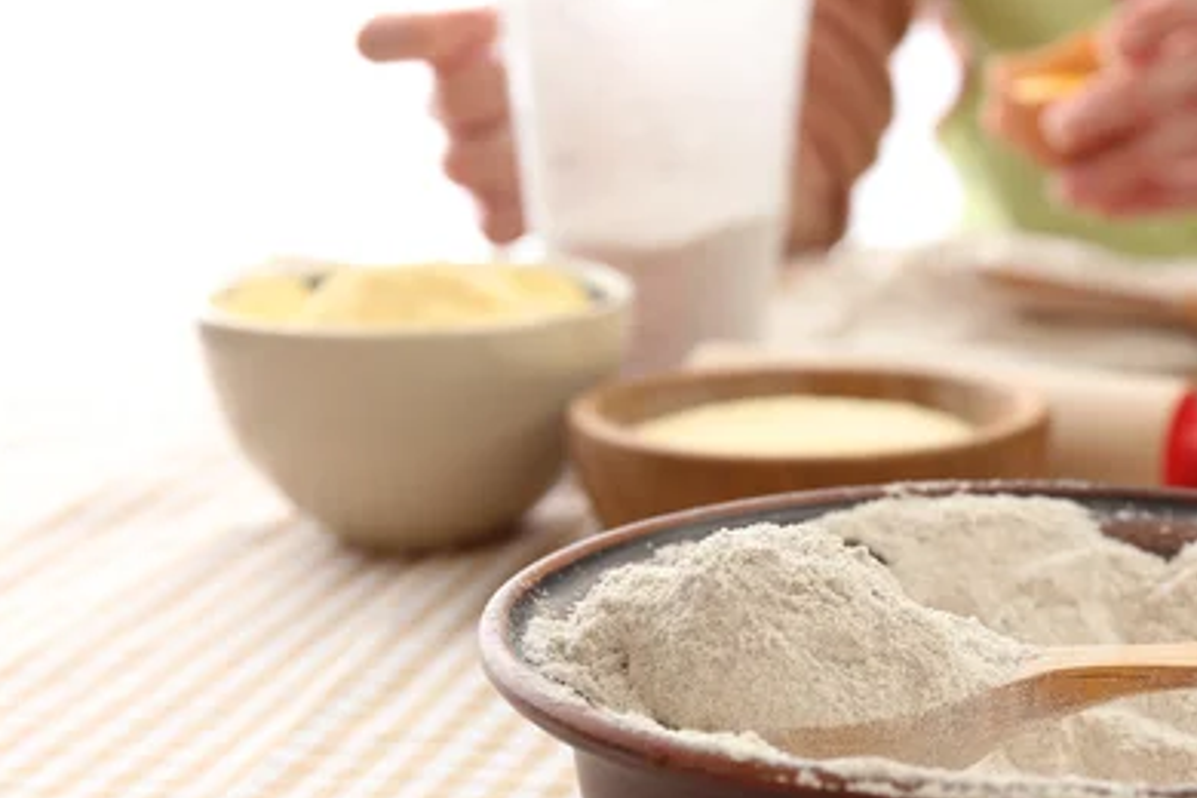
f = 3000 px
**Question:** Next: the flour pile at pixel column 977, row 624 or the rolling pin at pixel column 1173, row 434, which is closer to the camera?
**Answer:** The flour pile

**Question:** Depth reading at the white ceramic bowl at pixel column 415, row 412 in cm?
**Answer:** About 81.0 centimetres

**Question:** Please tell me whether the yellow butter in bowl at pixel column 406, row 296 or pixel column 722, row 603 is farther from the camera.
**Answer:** The yellow butter in bowl at pixel column 406, row 296

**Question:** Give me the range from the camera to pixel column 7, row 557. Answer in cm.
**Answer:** About 83.8 centimetres

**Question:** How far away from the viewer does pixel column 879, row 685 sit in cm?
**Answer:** About 56.3 centimetres

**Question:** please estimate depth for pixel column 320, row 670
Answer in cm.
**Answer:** About 75.2 centimetres

